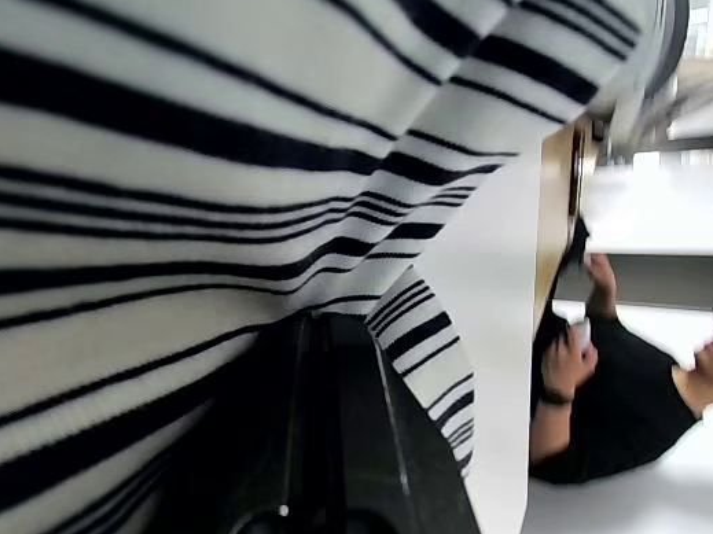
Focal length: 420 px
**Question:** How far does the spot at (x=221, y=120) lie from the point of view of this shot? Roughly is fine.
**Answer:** 6 centimeters

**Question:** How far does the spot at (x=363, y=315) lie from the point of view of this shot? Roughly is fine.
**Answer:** 10 centimeters

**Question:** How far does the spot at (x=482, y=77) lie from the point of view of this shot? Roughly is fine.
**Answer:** 8 centimeters

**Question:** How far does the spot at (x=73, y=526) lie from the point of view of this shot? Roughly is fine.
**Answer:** 5 centimeters

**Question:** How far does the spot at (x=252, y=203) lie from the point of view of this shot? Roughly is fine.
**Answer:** 7 centimeters

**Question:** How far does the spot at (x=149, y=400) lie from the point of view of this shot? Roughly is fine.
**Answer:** 6 centimeters

